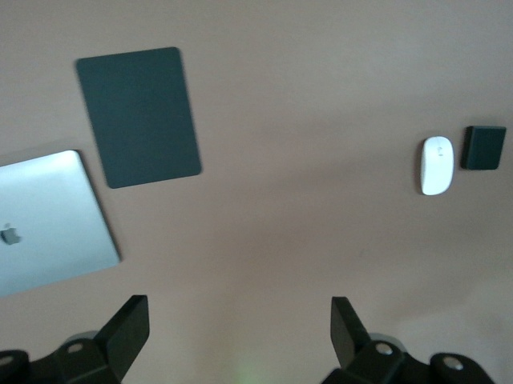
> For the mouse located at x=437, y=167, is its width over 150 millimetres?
No.
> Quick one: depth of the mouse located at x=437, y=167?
579 millimetres.
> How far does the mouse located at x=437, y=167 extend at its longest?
111 millimetres.
